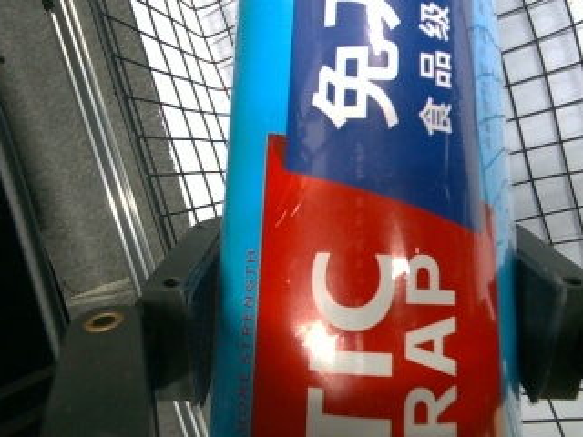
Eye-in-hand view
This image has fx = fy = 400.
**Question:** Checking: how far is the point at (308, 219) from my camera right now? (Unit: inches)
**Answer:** ~2.4 in

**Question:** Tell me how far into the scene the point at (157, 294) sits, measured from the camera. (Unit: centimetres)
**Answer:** ~7.1 cm

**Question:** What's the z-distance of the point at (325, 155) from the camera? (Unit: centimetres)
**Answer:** ~6.1 cm

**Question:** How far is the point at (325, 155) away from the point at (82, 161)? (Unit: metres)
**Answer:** ~1.214 m

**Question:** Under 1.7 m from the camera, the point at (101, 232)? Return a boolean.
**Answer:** true

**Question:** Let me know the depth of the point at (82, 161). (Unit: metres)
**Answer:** ~1.118 m

